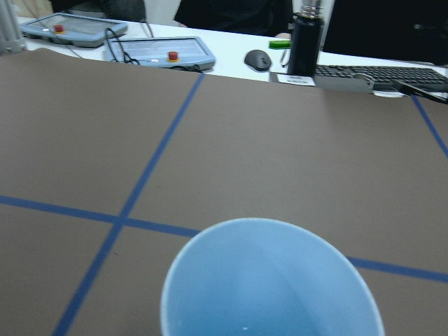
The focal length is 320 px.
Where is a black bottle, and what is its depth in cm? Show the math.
Position in the image: (306, 33)
Opposite edges: (292, 35), (320, 39)
Size in pixels = sqrt((320 - 292)^2 + (39 - 35)^2) = 28 px
Real size: about 6.2 cm
Depth = focal length * real size / size in pixels = 320 * 6.2 / 28 = 70.9 cm
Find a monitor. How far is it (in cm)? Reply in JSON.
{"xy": [390, 29], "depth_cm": 64.2}
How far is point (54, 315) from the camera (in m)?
0.246
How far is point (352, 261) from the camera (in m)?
0.302
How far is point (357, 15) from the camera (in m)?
0.632
